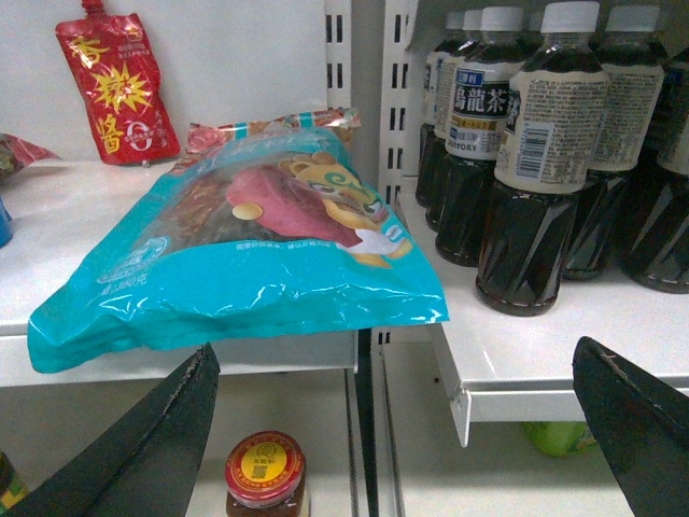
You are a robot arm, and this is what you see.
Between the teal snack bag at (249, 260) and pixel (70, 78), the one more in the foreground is the teal snack bag at (249, 260).
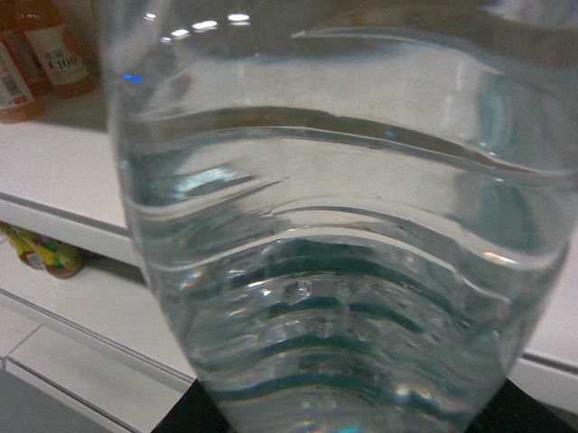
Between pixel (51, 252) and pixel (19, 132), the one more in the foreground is pixel (19, 132).
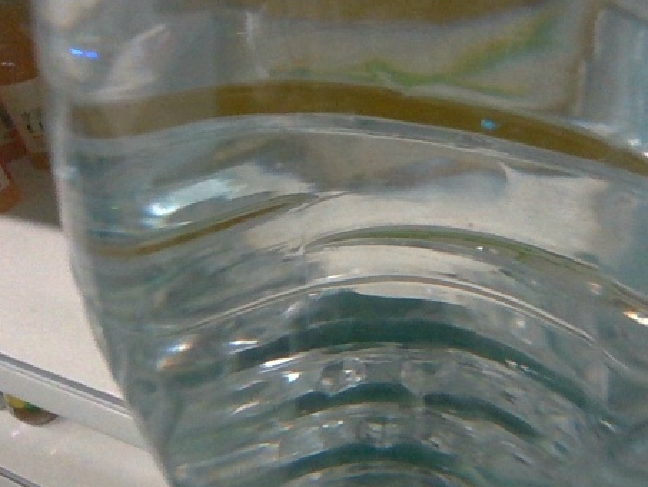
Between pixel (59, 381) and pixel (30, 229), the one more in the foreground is pixel (59, 381).
